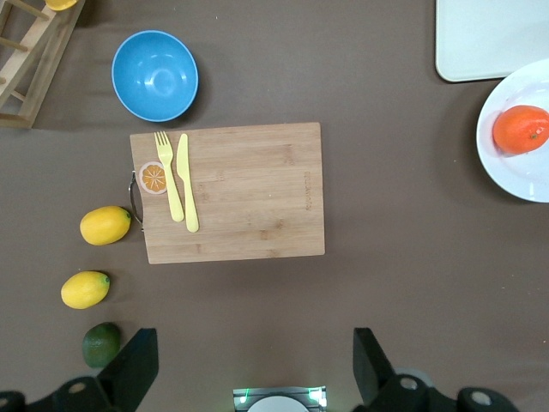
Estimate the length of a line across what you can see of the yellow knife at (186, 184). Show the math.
Actual size ≈ 16.8 cm
Endpoints: (180, 137), (192, 231)
Size in the image = sqrt((192 - 180)^2 + (231 - 137)^2) = 95 px
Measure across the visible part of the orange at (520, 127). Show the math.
Actual size ≈ 7.5 cm
Endpoints: (520, 106), (520, 153)
Size in the image = 153 - 106 = 47 px
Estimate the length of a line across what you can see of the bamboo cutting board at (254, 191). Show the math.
Actual size ≈ 32.2 cm
Endpoints: (142, 198), (322, 188)
Size in the image = sqrt((322 - 142)^2 + (198 - 188)^2) = 180 px
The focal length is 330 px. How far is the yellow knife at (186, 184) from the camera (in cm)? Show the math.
Distance = focal length * actual size / size in the image = 330 * 16.8 / 95 = 58.4 cm
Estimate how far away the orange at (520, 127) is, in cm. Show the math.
Distance = focal length * actual size / size in the image = 330 * 7.5 / 47 = 52.7 cm
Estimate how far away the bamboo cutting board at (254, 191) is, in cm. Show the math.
Distance = focal length * actual size / size in the image = 330 * 32.2 / 180 = 59.0 cm
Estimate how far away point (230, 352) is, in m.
0.671
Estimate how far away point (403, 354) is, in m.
0.669
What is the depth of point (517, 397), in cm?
68.7
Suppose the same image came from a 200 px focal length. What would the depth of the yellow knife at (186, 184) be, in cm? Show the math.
Distance = focal length * actual size / size in the image = 200 * 16.8 / 95 = 35.4 cm
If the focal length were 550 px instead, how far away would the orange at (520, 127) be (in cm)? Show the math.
Distance = focal length * actual size / size in the image = 550 * 7.5 / 47 = 87.8 cm
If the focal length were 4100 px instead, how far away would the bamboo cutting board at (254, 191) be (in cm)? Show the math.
Distance = focal length * actual size / size in the image = 4100 * 32.2 / 180 = 733.4 cm
